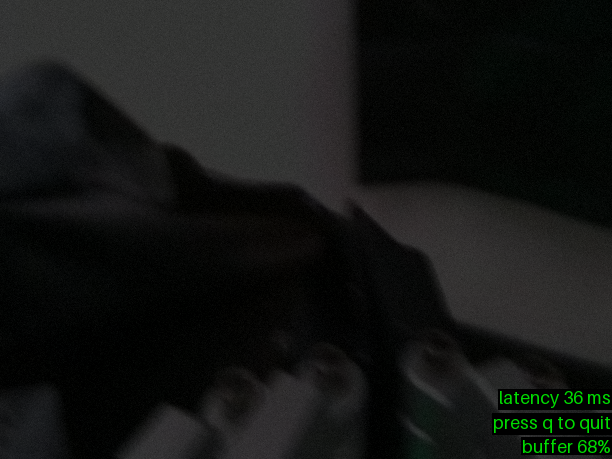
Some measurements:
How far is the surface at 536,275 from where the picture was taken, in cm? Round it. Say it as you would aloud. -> forty-eight centimetres
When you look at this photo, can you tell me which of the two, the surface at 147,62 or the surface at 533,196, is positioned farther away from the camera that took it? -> the surface at 147,62
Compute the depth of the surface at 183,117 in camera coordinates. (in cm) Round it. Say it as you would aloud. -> fifty-seven centimetres
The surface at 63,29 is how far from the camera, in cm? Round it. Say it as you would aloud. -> fifty-nine centimetres
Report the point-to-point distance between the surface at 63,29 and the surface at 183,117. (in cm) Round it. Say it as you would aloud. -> nineteen centimetres
